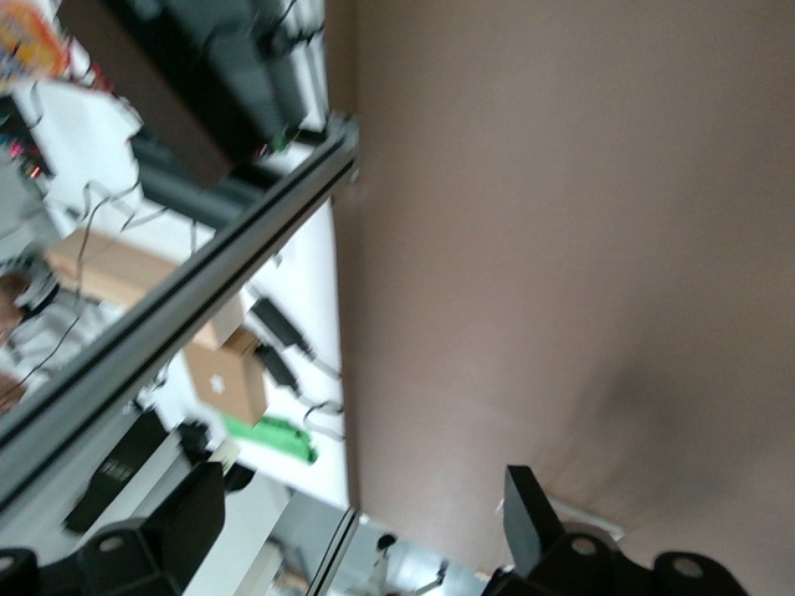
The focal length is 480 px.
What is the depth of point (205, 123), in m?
0.50
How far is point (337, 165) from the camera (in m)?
0.56
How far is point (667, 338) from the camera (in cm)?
61.7
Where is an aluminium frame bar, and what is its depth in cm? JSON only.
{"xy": [186, 335], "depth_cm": 33.4}
